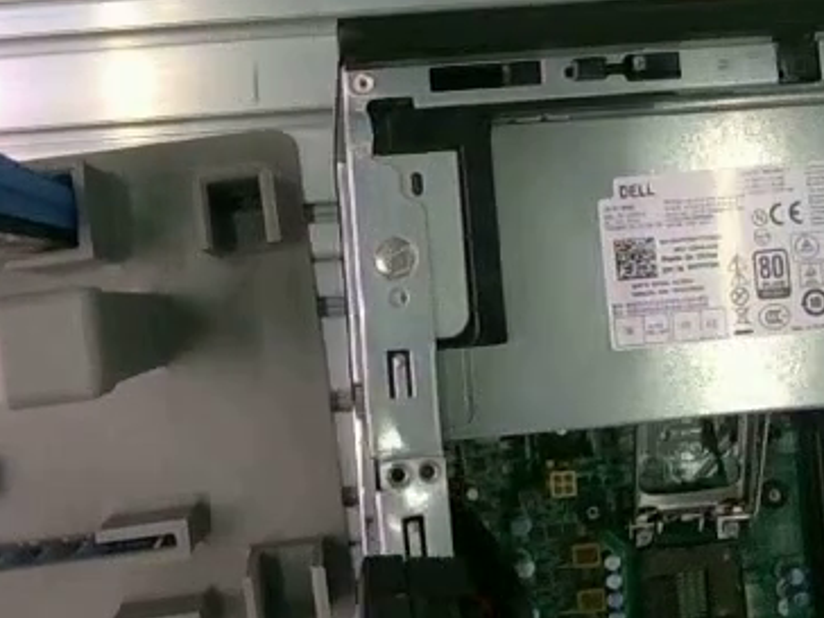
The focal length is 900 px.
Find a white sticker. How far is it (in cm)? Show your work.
Location: (754, 252)
Edges: (747, 169), (761, 333)
Size in pixels = sqrt((761 - 747)**2 + (333 - 169)**2) = 165 px
Actual size ~ 4.1 cm
Depth = focal length * actual size / size in pixels = 900 * 4.1 / 165 = 22.4 cm
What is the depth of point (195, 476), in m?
0.367
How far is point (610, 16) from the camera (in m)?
0.212
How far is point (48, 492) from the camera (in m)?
0.364
